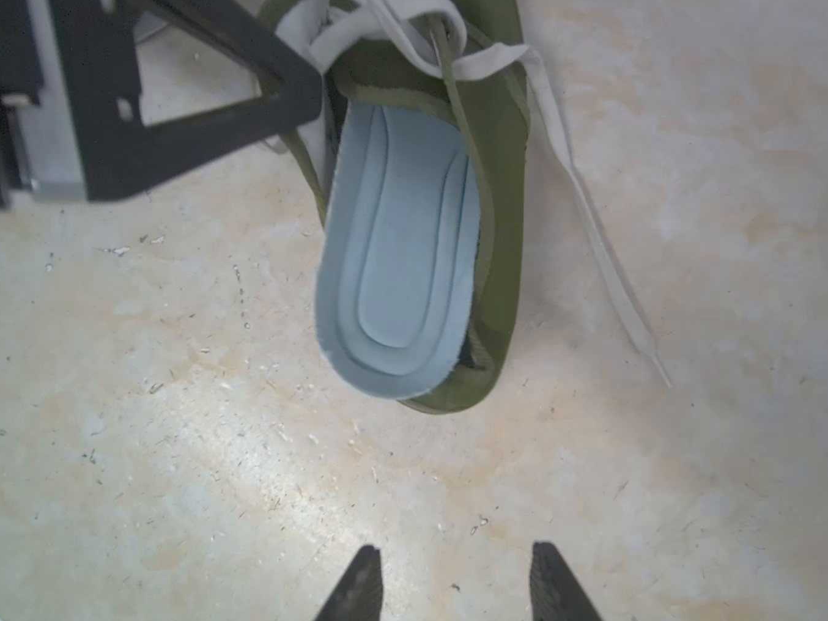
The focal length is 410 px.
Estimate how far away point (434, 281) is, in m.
0.166
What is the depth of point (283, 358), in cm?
23.4
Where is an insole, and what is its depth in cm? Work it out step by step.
Pixel: (406, 260)
Endpoints: (325, 242), (475, 265)
Size in pixels = sqrt((475 - 325)^2 + (265 - 242)^2) = 152 px
True size ≈ 5.9 cm
Depth = focal length * true size / size in pixels = 410 * 5.9 / 152 = 15.9 cm
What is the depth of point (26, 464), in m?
0.234
